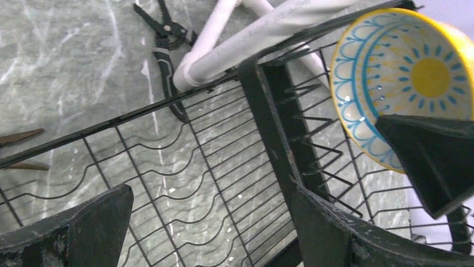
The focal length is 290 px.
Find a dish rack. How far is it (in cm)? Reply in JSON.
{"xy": [210, 251], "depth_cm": 41.6}
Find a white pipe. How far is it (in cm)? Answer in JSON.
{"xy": [305, 11], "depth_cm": 19.6}
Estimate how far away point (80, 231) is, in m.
0.096
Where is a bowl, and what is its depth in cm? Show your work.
Pixel: (409, 67)
Endpoints: (342, 123), (464, 35)
Apparent span = sqrt((464 - 342)^2 + (123 - 35)^2) = 150 px
Actual span ≈ 11.0 cm
Distance = focal length * actual span / apparent span = 290 * 11.0 / 150 = 21.3 cm
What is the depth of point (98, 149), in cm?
34.5
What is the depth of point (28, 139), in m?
0.307
